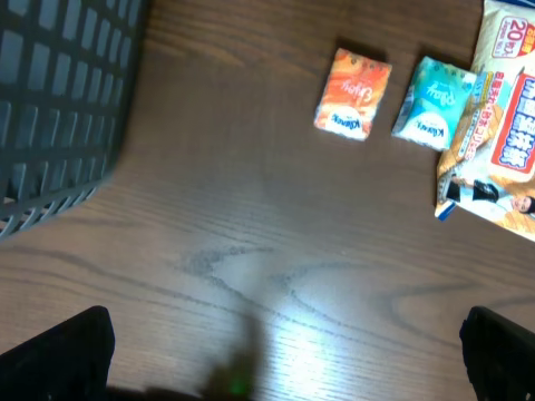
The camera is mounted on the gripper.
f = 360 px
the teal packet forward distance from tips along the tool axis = 26.8 cm
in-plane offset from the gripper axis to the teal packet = 14.3 cm right, 2.4 cm up
